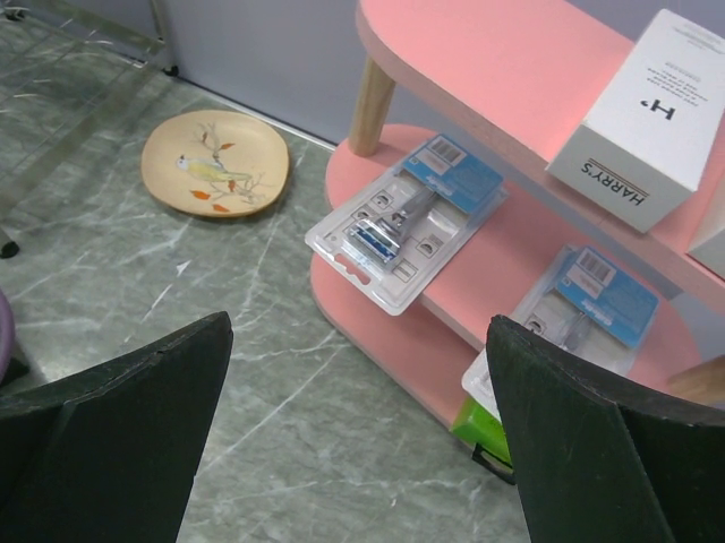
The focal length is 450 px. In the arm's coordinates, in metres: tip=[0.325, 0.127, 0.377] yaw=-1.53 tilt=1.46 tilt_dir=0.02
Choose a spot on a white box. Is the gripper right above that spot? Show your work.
White box: pixel (636, 155)
Where the gripper would land: (299, 480)
Gap right in the picture ~ 0.118 m
Gap up in the picture ~ 0.082 m
Picture right, in the arm's axes = (cos(yaw), sin(yaw)) = (cos(-1.53), sin(-1.53)) = (0.041, -0.999)
Picture up, in the arm's axes = (-sin(yaw), cos(yaw)) = (0.999, 0.041)
Move = gap right * picture right + gap up * picture up = 0.118 * (0.041, -0.999) + 0.082 * (0.999, 0.041) = (0.087, -0.115) m
Target = tip + move = (0.325, 0.127) + (0.087, -0.115) = (0.412, 0.012) m
Length of the move = sqrt(0.087**2 + (-0.115)**2) = 0.144 m
Lined up (within 0.02 m)? 0.144 >= 0.02, so no
